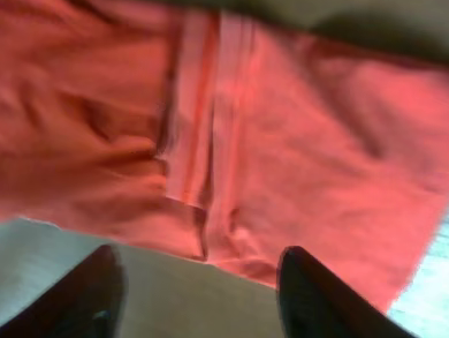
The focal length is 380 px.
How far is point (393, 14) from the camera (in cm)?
20.8
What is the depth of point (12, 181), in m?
0.291
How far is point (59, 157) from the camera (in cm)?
28.1
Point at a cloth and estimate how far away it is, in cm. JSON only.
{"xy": [208, 136], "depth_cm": 22.2}
